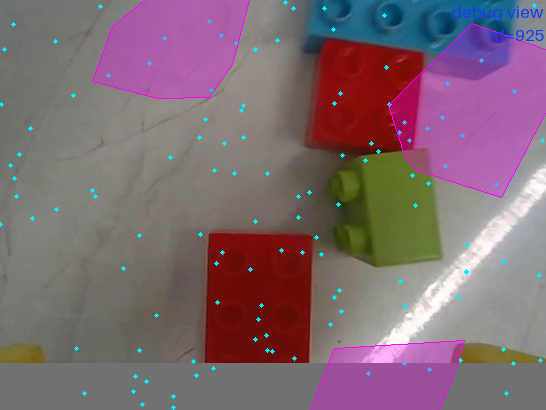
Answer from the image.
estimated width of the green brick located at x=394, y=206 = 1.1 inches
